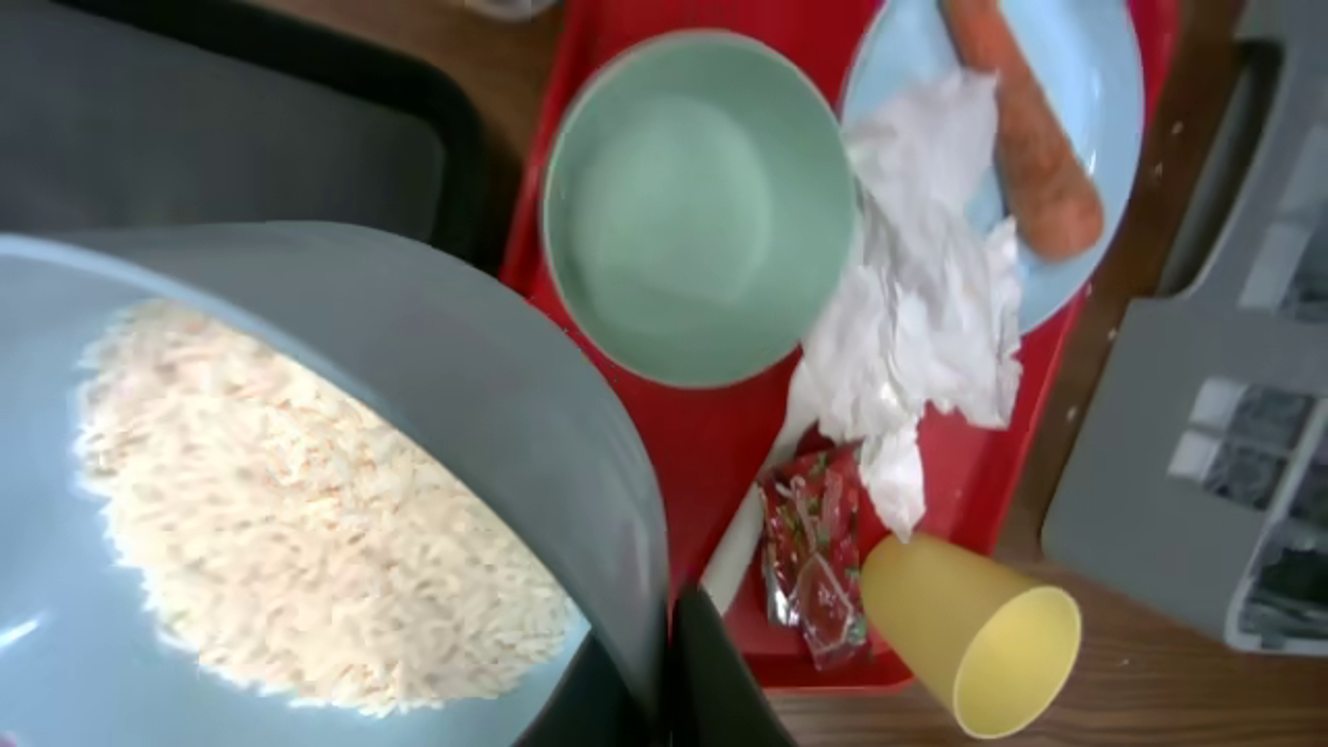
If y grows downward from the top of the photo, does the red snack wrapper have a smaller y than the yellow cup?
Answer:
yes
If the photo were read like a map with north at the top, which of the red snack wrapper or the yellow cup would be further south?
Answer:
the yellow cup
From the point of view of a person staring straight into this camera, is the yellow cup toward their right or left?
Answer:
left
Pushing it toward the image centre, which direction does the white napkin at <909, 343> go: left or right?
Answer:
left
